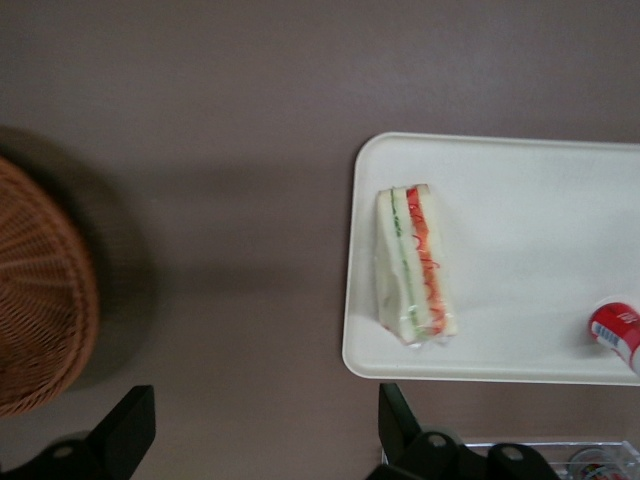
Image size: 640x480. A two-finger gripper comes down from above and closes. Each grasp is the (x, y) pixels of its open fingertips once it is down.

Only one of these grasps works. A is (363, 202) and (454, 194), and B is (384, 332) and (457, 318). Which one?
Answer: B

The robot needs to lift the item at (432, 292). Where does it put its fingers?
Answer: [[372, 291], [465, 282]]

